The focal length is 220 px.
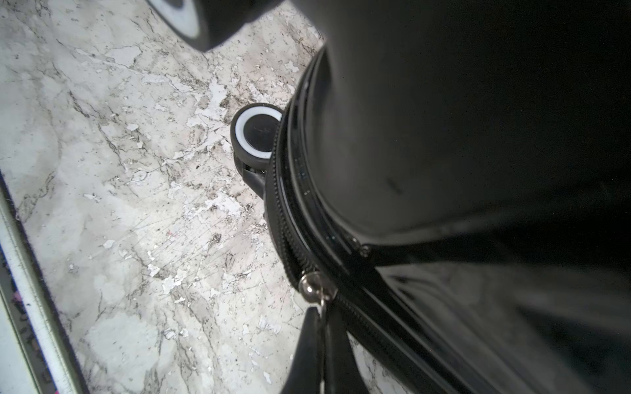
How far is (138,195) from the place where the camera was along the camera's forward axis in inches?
7.76

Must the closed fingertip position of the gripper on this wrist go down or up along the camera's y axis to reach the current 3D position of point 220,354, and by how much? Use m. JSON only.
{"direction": "down", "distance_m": 0.072}

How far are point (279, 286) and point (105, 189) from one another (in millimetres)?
173

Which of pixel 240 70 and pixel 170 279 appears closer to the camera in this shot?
pixel 170 279

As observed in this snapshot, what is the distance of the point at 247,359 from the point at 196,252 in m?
0.096

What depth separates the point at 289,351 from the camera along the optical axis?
19.4cm

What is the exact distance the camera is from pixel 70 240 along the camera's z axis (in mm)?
180

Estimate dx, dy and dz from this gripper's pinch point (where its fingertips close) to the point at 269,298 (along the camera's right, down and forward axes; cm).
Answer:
(-4.3, 3.6, 10.4)

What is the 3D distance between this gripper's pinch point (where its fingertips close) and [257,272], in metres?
0.122

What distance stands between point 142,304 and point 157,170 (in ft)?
0.354

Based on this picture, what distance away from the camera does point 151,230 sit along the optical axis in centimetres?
19.3

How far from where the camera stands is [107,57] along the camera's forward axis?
0.219 m

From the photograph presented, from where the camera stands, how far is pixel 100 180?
7.64 inches

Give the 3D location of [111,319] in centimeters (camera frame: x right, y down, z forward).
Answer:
(-16.2, 9.1, 17.4)

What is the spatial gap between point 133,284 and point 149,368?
0.203 feet

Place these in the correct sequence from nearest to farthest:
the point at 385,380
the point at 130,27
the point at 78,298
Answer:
the point at 78,298 < the point at 385,380 < the point at 130,27

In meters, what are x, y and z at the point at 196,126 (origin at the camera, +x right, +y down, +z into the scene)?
(-0.121, -0.065, 0.221)

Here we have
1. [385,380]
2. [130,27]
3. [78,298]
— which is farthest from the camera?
[130,27]

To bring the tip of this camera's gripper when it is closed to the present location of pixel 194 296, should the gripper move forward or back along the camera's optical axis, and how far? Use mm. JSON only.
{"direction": "forward", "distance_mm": 93}

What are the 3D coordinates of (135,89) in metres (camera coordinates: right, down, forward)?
(-0.179, -0.098, 0.218)

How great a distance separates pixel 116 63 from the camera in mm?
219

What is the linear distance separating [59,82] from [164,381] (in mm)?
265

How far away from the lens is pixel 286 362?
19.1cm

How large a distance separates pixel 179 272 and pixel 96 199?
0.093 meters

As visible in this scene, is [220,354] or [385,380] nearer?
[220,354]

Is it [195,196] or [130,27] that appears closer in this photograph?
[195,196]

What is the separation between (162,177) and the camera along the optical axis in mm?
204
